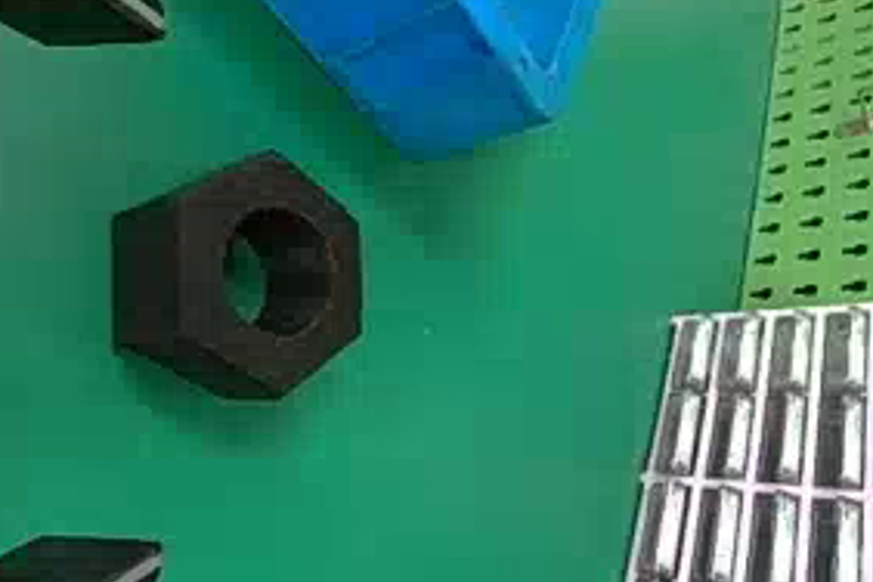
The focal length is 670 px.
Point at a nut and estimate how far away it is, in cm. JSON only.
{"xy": [255, 202], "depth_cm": 25.1}
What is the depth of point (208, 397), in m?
0.282
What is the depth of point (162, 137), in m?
0.274
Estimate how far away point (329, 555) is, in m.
0.323
